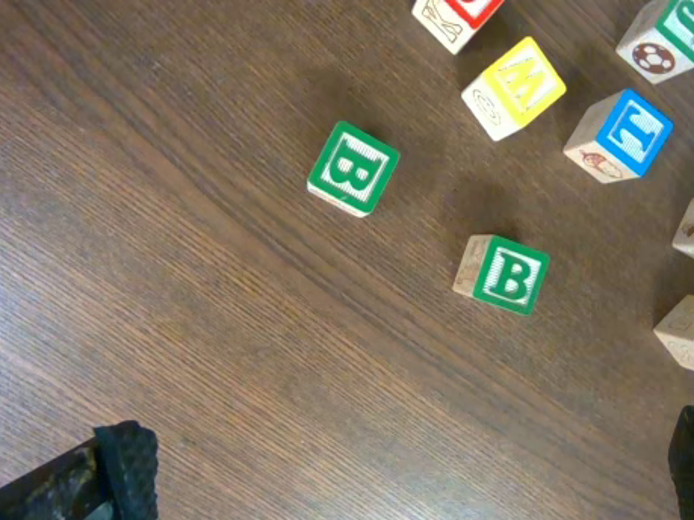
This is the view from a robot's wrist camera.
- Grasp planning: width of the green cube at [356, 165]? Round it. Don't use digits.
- Three centimetres.
